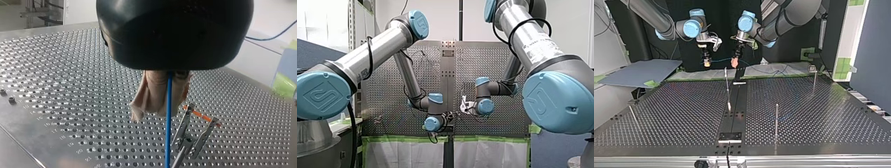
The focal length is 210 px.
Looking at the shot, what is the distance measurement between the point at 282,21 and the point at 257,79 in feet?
1.05

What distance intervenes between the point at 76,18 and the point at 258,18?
1.42 meters

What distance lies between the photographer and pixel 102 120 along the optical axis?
1.350 feet

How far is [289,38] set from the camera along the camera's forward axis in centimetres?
107.3

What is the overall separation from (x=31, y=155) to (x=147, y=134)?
0.639 ft

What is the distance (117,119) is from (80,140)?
88 millimetres

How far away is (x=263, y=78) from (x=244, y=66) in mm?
114

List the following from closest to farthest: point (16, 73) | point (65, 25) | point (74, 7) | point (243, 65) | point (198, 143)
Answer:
point (198, 143)
point (16, 73)
point (65, 25)
point (243, 65)
point (74, 7)

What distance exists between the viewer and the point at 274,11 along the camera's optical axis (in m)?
1.07

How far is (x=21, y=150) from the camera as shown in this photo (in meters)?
0.32

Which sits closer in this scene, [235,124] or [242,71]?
[235,124]

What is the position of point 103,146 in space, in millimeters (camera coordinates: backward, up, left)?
(-361, -94, 81)

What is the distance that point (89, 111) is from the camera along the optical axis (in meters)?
0.42

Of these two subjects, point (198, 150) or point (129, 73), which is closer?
point (198, 150)

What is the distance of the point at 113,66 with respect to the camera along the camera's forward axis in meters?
0.60

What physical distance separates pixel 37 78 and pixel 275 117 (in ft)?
2.03

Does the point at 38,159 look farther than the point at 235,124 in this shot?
No

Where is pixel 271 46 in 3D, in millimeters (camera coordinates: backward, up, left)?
(-1116, 230, -629)

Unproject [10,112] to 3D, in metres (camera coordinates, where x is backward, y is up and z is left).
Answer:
(-0.367, -0.037, 0.242)

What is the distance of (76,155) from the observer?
1.091 feet

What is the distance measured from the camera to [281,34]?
3.549 feet

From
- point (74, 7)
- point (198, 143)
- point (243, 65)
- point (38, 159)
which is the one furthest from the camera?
point (74, 7)

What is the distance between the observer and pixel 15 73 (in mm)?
458
